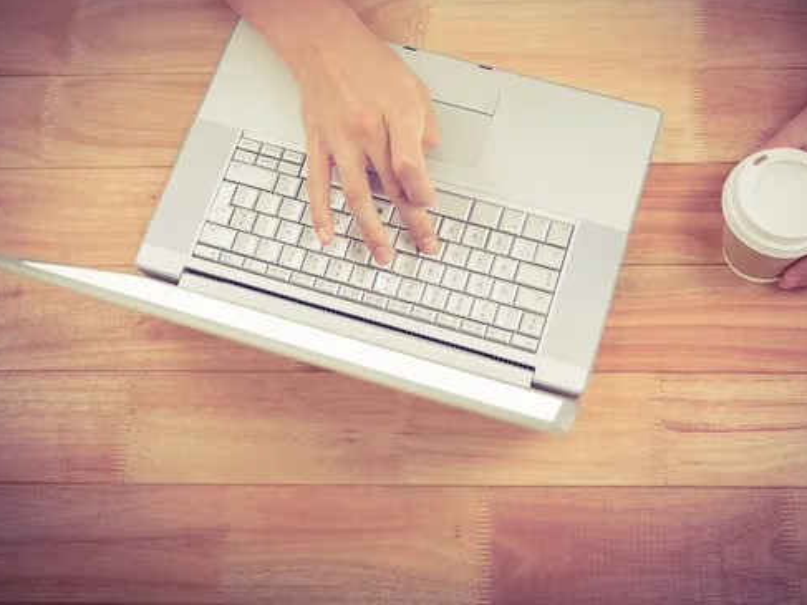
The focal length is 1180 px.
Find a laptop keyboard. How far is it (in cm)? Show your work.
Location: (416, 282)
Edges: (211, 209), (552, 292)
Apparent size = sqrt((552 - 211)^2 + (292 - 209)^2) = 351 px
Real size ≈ 25.2 cm
Depth = focal length * real size / apparent size = 1180 * 25.2 / 351 = 84.7 cm
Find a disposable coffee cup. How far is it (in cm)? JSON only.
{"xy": [778, 211], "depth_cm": 80.8}
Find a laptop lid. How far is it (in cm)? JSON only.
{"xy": [305, 342], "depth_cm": 79.4}
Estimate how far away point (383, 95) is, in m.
0.86
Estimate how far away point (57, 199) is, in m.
0.94
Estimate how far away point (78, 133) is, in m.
0.96
